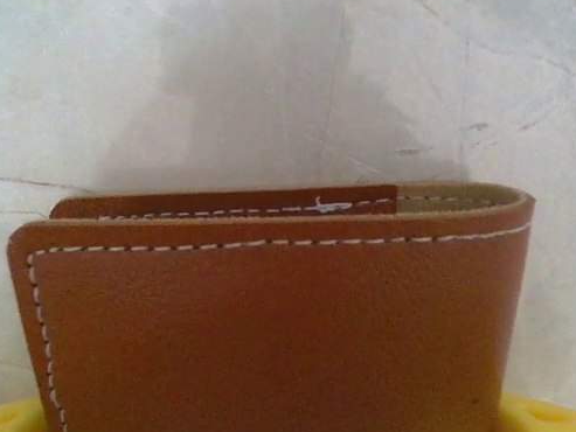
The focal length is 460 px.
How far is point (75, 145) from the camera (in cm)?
7.4
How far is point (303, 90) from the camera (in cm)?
7.2
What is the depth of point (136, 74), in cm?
7.0
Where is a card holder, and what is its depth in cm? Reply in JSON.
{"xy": [273, 348], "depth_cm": 6.0}
